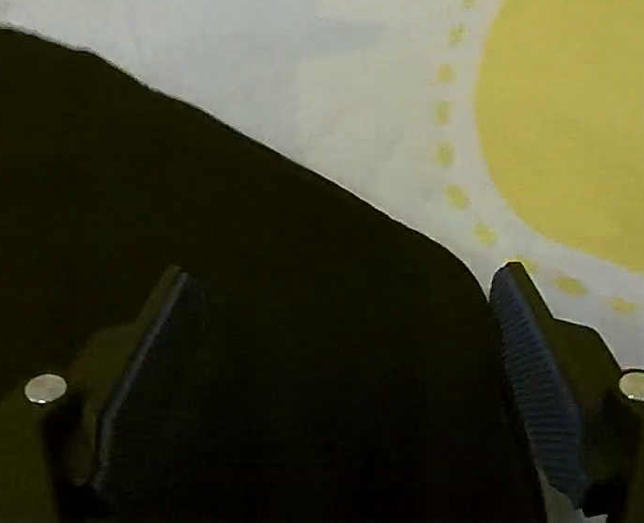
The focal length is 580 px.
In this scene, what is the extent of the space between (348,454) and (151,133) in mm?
113

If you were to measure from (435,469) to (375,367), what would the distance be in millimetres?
27

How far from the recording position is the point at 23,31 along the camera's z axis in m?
0.222

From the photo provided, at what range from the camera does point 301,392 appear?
133 mm

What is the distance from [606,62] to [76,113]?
0.173 meters

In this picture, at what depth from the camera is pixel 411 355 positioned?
0.420 feet

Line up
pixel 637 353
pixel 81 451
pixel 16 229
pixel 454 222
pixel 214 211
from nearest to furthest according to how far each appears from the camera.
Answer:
pixel 81 451 < pixel 637 353 < pixel 454 222 < pixel 214 211 < pixel 16 229

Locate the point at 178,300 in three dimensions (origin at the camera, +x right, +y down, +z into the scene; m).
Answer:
(-0.028, 0.008, 0.110)

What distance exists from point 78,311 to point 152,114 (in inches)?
2.66

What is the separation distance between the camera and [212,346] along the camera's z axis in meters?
0.142

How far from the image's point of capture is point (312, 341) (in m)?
0.136

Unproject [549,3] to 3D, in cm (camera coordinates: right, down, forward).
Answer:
(5.9, -6.4, 12.7)

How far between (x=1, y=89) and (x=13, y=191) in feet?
0.200

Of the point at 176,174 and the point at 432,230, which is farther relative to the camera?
the point at 176,174

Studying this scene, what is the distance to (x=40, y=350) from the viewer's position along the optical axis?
16.7 cm

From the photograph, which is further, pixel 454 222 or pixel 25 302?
pixel 25 302

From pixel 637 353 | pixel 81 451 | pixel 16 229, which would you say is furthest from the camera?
pixel 16 229

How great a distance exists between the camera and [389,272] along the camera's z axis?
0.135 m

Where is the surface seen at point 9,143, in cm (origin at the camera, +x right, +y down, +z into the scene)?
(-12.3, -4.0, 19.7)

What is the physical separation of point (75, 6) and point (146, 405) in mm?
199

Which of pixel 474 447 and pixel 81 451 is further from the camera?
pixel 474 447

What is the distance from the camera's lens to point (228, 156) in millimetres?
159

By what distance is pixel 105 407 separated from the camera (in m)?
0.080
